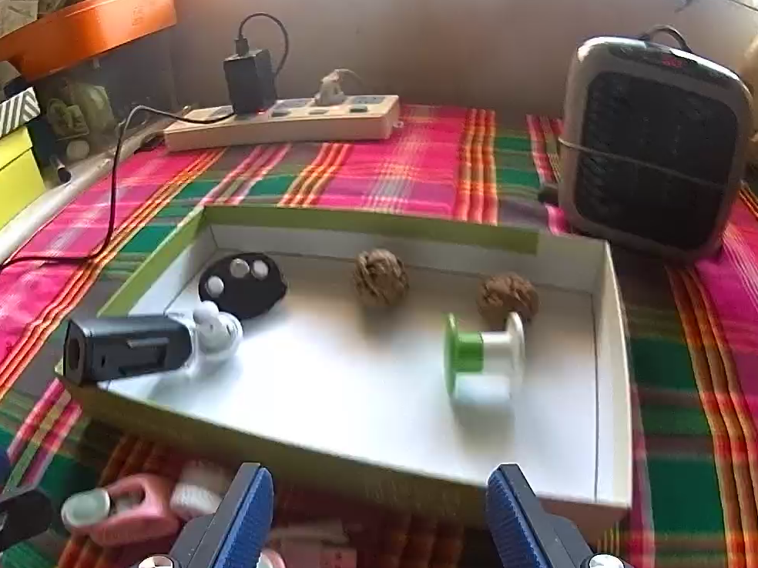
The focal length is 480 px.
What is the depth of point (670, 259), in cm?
25.9
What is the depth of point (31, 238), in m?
0.358
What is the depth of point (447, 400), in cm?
20.3
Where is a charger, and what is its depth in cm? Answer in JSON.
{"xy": [248, 72], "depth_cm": 40.8}
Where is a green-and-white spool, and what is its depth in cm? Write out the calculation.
Position in the image: (496, 354)
Edge pixels: (445, 355), (524, 353)
Size in the image = √((524 - 445)² + (355 - 353)²) = 79 px
Real size ≈ 3.2 cm
Distance = focal length × real size / size in the image = 480 × 3.2 / 79 = 19.4 cm
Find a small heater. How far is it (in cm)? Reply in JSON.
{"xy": [655, 121], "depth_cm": 20.8}
